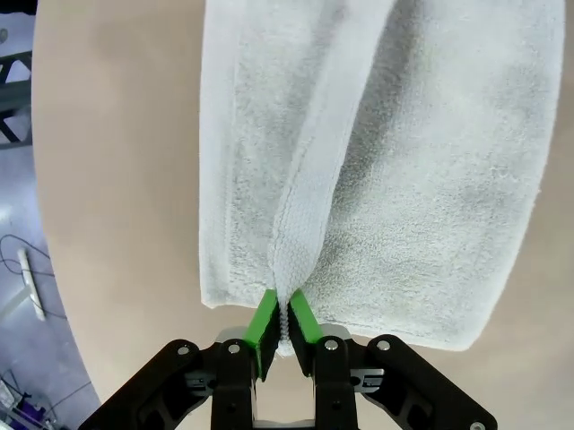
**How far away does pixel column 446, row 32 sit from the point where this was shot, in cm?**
Roughly 12.1 cm

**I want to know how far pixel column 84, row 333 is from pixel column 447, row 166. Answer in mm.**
Roughly 287 mm

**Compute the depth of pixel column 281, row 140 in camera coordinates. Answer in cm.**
Roughly 14.8 cm

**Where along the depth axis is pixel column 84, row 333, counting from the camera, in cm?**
Roughly 22.5 cm

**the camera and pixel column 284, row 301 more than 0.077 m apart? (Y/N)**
Y

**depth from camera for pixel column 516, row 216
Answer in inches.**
Roughly 5.9 in

